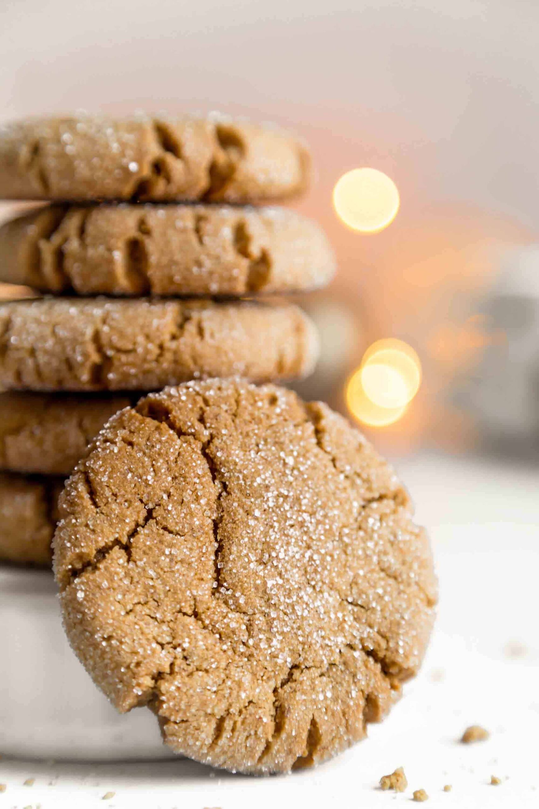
Q: Edge to edge, how wide is the sugar-coated cookie seen at (245,574), in inches?
A: 2.8
Q: If I'm looking through this camera, how far away is the sugar-coated cookie seen at (245,574), in inches?
A: 8.9
